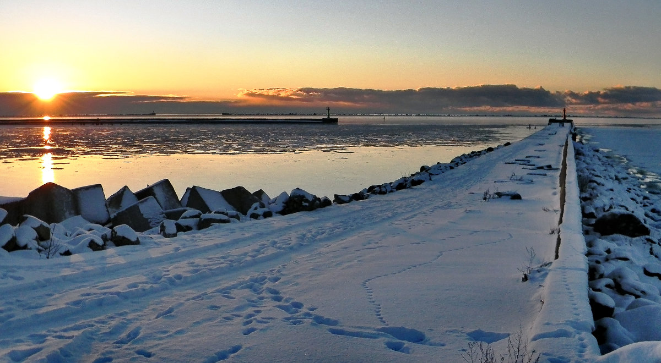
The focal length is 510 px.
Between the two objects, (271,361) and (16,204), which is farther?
(16,204)

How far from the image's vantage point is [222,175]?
657 inches

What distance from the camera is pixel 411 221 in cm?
778

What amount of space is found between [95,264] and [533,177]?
11.1m

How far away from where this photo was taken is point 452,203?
9586mm

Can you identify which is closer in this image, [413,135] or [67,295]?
[67,295]

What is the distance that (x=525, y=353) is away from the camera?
9.99ft

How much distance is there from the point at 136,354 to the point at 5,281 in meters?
2.23

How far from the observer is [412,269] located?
511 cm

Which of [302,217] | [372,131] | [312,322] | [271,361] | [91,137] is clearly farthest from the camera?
[372,131]

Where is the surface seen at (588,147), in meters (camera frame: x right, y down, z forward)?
(14.39, -1.89, 28.17)

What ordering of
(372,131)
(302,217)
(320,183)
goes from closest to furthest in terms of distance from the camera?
(302,217)
(320,183)
(372,131)

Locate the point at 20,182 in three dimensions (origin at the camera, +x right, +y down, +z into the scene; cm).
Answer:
(-900, 2, 1465)

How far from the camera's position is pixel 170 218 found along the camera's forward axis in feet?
28.9

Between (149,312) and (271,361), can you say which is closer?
(271,361)

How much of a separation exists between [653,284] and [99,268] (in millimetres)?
5512

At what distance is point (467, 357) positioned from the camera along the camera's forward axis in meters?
3.17

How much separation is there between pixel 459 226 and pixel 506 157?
1426 cm

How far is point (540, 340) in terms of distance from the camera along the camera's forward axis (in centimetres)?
317

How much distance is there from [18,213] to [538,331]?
26.7 ft

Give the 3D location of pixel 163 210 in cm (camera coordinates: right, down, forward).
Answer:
(-306, 53, 925)

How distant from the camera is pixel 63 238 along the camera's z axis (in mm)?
6512

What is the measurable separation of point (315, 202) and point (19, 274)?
5057mm
